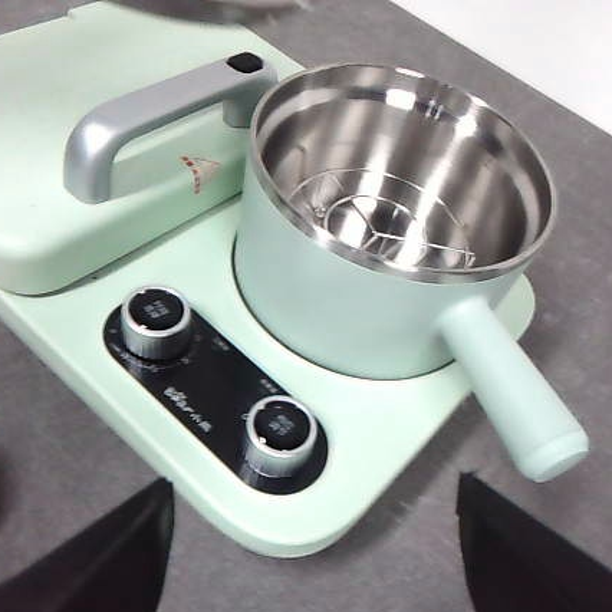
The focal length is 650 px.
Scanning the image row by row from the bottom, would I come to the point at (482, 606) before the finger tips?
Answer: Yes.
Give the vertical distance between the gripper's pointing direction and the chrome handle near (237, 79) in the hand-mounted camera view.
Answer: Up: 0.078 m.
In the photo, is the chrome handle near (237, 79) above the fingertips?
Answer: Yes.
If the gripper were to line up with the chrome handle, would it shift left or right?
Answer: Left.
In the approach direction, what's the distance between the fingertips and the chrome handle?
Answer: About 0.282 m.
